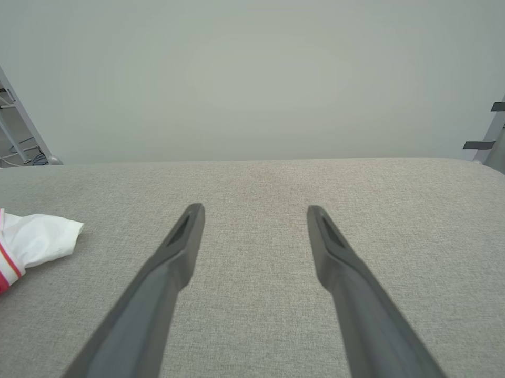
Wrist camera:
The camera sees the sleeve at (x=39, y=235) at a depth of 28 centimetres.
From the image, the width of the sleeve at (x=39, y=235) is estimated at 7 centimetres.
